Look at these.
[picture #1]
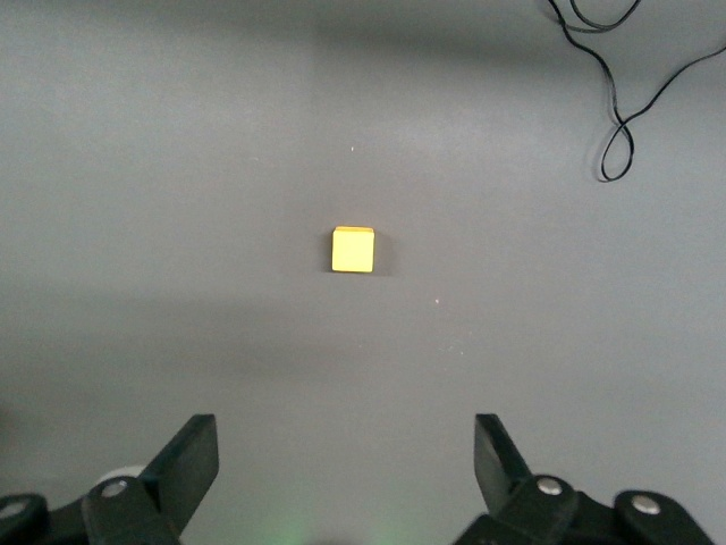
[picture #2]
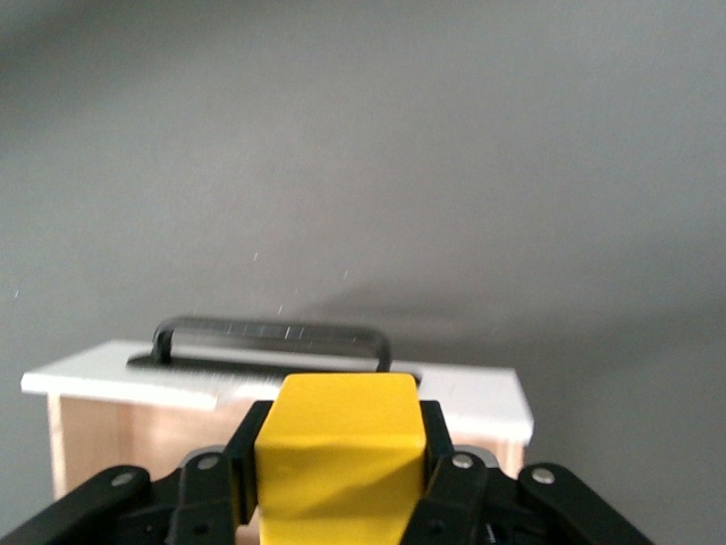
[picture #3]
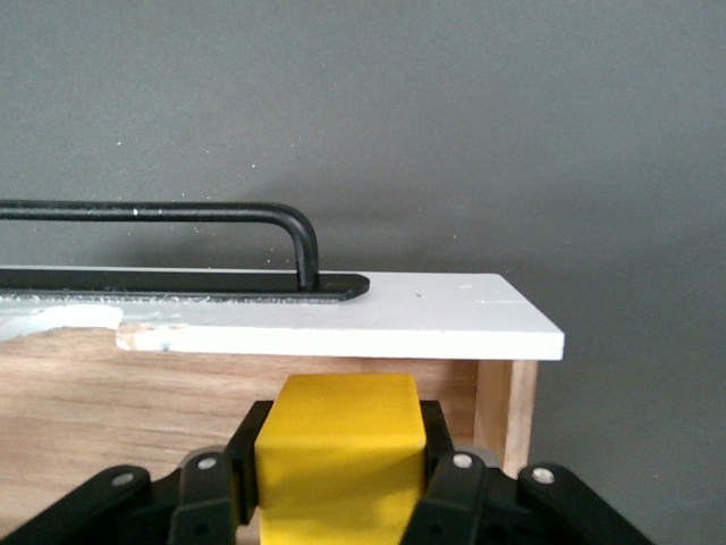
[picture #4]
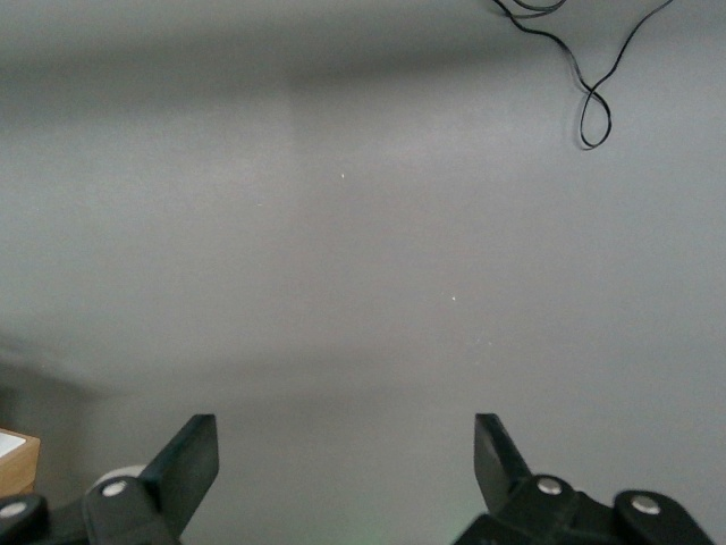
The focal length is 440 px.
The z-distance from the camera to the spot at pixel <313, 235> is 0.631 m.
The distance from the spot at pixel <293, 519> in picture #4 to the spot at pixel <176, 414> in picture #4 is 0.252 m.
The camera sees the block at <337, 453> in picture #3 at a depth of 0.124 m.
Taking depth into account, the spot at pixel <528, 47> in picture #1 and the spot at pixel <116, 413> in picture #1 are 0.762 m apart.
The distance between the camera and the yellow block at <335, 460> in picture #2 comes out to 0.124 m.
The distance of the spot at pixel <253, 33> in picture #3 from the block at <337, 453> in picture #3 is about 0.268 m.
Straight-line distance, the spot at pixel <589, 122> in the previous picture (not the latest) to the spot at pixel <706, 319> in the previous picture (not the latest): 0.177 m.
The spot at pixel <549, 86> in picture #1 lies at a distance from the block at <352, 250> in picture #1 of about 0.327 m.
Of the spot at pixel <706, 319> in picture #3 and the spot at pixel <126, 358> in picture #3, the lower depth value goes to the spot at pixel <126, 358> in picture #3.
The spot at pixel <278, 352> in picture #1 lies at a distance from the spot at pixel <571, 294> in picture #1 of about 0.420 m.
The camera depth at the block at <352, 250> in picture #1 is 0.545 m.
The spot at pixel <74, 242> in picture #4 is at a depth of 0.660 m.
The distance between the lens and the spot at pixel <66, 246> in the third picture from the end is 0.478 m.
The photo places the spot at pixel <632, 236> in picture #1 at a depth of 0.593 m.
